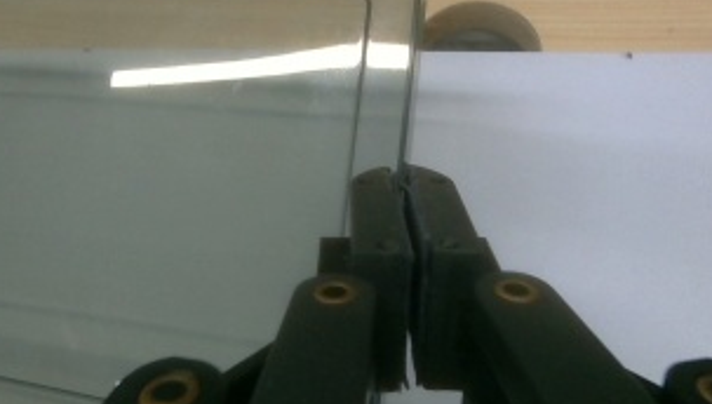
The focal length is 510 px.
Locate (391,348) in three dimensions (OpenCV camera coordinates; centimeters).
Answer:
(0.5, 2.2, 7.9)

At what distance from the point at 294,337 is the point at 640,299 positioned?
0.379 feet

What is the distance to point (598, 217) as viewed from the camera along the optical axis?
0.149 meters

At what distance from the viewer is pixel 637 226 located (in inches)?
5.74

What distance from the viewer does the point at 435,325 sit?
80 millimetres

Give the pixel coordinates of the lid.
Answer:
(146, 184)

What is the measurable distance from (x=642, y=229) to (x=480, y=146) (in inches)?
2.03

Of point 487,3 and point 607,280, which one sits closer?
point 607,280

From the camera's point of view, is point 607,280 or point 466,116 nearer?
point 607,280

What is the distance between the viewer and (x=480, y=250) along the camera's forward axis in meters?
0.078

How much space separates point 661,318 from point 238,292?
4.91 inches

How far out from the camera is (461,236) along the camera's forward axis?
82 millimetres

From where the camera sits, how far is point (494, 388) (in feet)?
0.218

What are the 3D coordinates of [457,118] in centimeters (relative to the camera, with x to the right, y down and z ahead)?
(3.3, -2.7, 16.6)

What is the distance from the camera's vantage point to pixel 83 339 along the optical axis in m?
0.176

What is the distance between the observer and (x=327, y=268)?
81 millimetres

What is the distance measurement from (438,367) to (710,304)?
9.9 centimetres

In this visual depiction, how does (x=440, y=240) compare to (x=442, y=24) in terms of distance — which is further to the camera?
(x=442, y=24)
